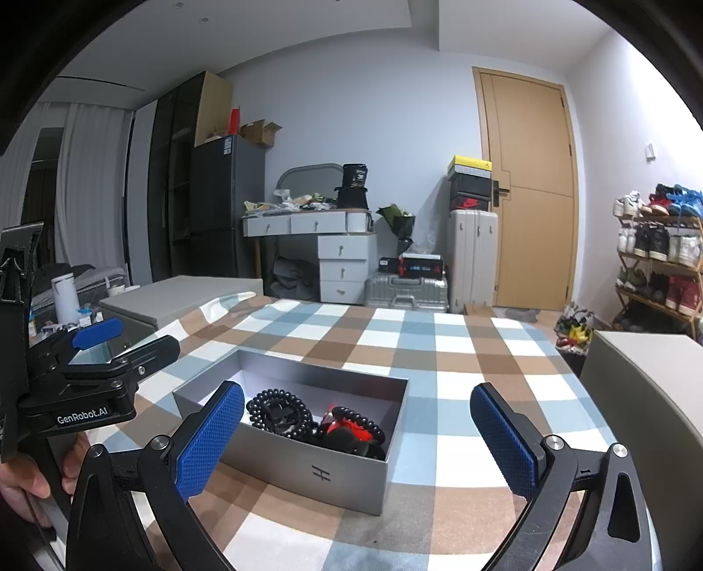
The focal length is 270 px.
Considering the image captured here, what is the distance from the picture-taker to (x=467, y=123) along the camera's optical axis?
5.533 feet

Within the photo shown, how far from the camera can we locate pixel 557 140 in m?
1.512

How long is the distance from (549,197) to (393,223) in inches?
54.00

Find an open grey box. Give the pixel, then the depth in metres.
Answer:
(308,466), 0.149 metres

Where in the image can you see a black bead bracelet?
(358,422)

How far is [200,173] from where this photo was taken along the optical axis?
1.770 metres

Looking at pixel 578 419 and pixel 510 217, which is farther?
pixel 510 217

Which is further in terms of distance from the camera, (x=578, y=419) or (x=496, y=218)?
(x=496, y=218)

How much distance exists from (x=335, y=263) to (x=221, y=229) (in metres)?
0.968

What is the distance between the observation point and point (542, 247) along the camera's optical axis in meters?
1.825

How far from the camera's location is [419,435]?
23.2cm

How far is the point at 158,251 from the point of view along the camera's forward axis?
217.0cm

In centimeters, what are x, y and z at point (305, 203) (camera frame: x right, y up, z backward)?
(-38.2, 73.1, -182.8)

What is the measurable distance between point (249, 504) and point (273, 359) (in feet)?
0.461

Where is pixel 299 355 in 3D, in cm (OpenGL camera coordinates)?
(-8.8, -7.5, -39.5)

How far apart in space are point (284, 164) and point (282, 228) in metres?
0.780

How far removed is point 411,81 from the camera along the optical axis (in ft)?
5.473

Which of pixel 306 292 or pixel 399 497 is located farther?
pixel 306 292

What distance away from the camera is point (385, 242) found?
6.722 feet

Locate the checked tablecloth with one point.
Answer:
[440, 352]
